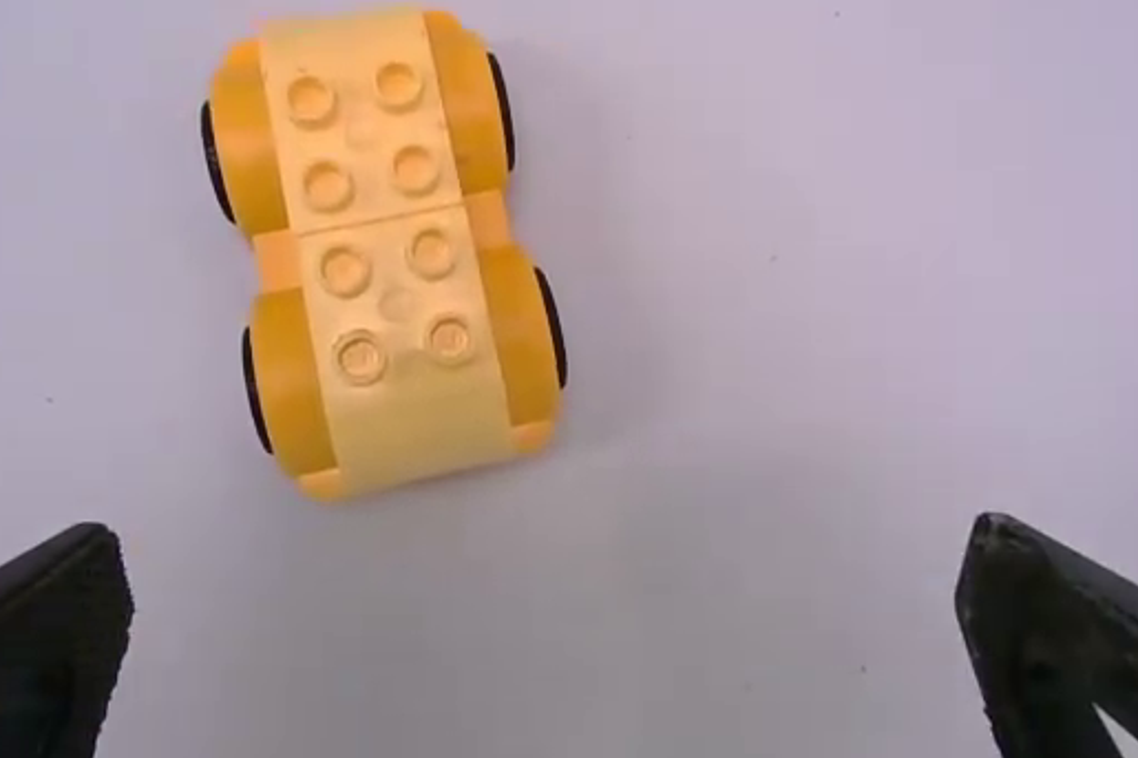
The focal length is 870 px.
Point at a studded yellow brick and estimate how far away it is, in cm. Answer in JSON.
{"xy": [403, 341], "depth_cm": 15.2}
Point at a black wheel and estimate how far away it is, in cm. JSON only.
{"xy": [549, 306], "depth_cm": 17.1}
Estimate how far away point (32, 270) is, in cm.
18.5
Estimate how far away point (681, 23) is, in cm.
21.3
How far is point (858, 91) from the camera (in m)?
0.215
